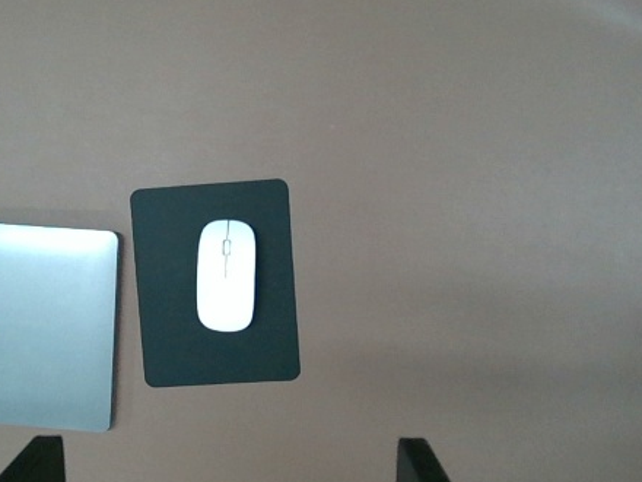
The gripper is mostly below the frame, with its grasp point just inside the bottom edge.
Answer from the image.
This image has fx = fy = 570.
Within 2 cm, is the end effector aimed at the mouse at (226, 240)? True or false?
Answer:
false
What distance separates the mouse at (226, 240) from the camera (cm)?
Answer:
56.5 cm
